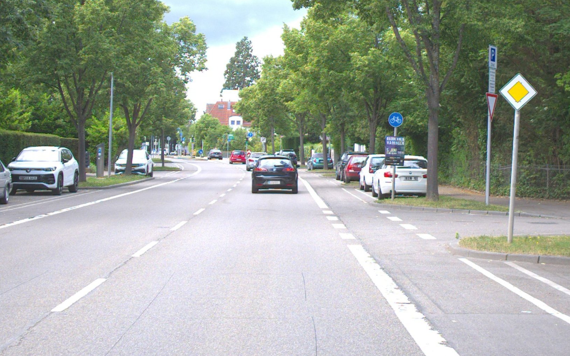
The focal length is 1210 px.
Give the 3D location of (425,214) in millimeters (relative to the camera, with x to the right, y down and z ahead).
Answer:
(3516, 906, 30169)

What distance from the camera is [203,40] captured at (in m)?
64.6

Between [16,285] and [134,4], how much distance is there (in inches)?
1373

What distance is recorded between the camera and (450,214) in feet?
97.3

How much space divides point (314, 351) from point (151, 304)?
322 centimetres

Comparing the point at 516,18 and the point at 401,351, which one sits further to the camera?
the point at 516,18

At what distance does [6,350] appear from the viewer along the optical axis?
933 centimetres

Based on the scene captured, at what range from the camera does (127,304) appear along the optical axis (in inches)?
472

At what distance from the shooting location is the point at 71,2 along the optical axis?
47.5m

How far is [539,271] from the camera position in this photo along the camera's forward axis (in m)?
15.7

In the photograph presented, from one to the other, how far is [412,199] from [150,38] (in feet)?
51.4

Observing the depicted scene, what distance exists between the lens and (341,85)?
53.0 meters

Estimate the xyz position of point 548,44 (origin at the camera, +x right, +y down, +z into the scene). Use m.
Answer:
(8.68, -4.39, 39.61)

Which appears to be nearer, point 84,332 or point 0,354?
point 0,354

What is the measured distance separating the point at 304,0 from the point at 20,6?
9.88 m

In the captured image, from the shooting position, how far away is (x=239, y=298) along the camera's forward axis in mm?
12529

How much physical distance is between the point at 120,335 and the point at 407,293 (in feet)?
13.7

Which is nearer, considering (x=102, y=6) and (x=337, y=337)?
(x=337, y=337)

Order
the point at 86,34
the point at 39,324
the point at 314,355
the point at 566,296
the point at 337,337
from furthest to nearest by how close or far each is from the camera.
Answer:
the point at 86,34
the point at 566,296
the point at 39,324
the point at 337,337
the point at 314,355

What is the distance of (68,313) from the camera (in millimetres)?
11351

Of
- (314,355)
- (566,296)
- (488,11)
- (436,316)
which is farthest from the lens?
(488,11)

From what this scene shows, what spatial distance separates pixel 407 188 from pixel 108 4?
14657 mm

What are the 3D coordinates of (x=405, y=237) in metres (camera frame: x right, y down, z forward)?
(2.23, 1.09, 22.37)
